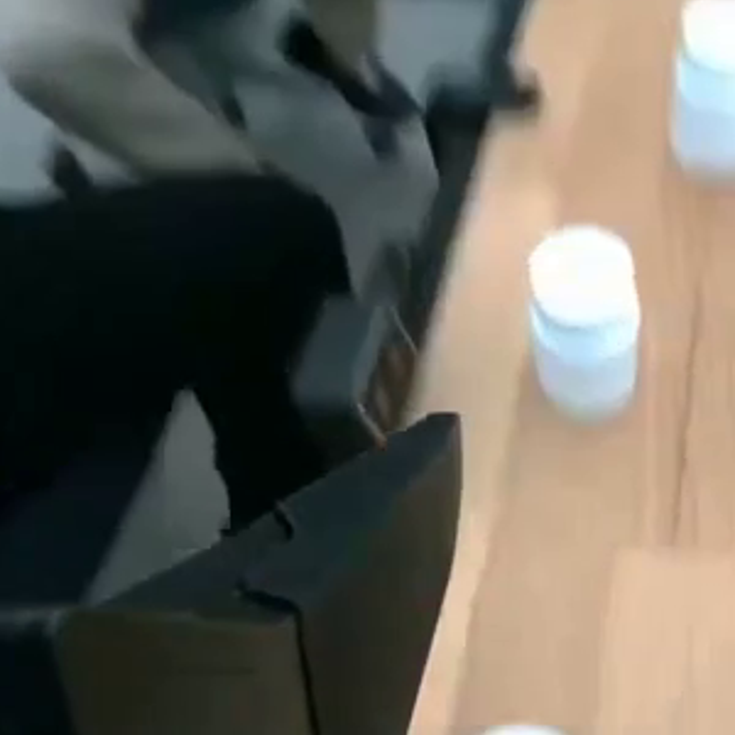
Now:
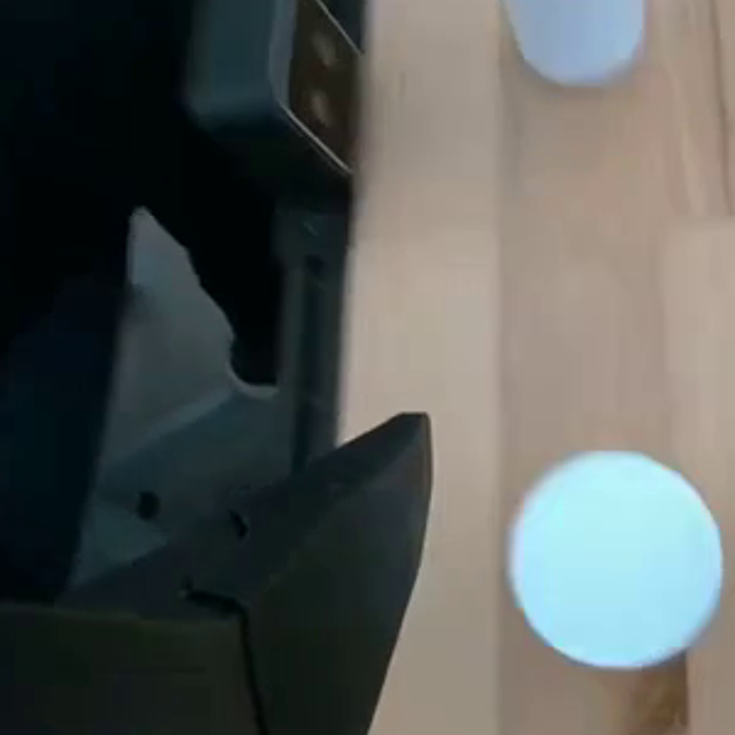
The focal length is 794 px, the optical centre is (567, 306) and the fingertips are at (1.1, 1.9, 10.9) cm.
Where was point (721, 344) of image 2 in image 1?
[646, 649]
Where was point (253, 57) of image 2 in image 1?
[345, 360]
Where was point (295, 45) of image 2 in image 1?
[378, 358]
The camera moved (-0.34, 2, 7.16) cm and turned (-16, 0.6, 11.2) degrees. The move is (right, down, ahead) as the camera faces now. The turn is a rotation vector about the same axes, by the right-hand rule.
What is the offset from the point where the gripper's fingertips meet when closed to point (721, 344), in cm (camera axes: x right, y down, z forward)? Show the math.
Same point in image 1: (646, 649)
Lens distortion: small
With the camera's turn undone = (646, 649) rotated by (16, -0.6, -11.2) degrees = (672, 391)
Disparity in x = 672 - 721 = -49 px
Pixels from centre = 672 - 567 = 105 px
Depth = (focal length * move right - pixels from centre * move ahead) / disparity = (794 * (-0.34) - 105 * 7.16) / (-49) = (-269.96 - 751.8) / (-49) = -1021.76 / (-49) = 20.9 cm
Right of the camera = (x - centre x) * depth / focal length = (721 - 567) * 20.9 / 794 = 4.1 cm
Down from the camera = (y - centre y) * depth / focal length = (344 - 306) * 20.9 / 794 = 1.0 cm
Offset = (right, down, depth) - fingertips = (4.1, 1.0, 20.9) - (1.1, 1.9, 10.9) = (3.0, -0.9, 10.0) cm
Between the fingers? no
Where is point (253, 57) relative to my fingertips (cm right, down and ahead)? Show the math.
Same point in image 1: (345, 360)
Lens distortion: small
With the camera's turn undone = (345, 360) rotated by (16, -0.6, -11.2) degrees = (326, 181)
Disparity in y = 181 - 57 = 124 px
Pixels from centre = 181 - 306 = -125 px
Depth = (focal length * move down - pixels from centre * move ahead) / disparity = (794 * 2 - (-125) * 7.16) / 124 = (1588 - (-895)) / 124 = 2483 / 124 = 20.0 cm
Right of the camera = (x - centre x) * depth / focal length = (253 - 567) * 20.0 / 794 = -7.9 cm
Down from the camera = (y - centre y) * depth / focal length = (57 - 306) * 20.0 / 794 = -6.3 cm
Offset = (right, down, depth) - fingertips = (-7.9, -6.3, 20.0) - (1.1, 1.9, 10.9) = (-9.0, -8.2, 9.1) cm
Between the fingers? no
